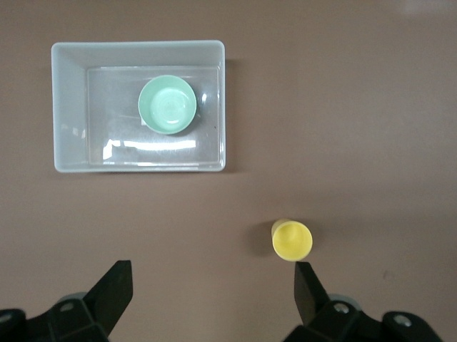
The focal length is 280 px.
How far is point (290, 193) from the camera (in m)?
0.615
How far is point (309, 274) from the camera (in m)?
0.132
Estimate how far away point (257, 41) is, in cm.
60.4
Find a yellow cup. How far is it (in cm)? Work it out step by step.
Position in the image: (290, 236)
Opposite edges: (272, 240), (312, 240)
Size in the image = 312 - 272 = 40 px
Physical size ≈ 7.8 cm
Distance = focal length * physical size / size in the image = 280 * 7.8 / 40 = 54.6 cm
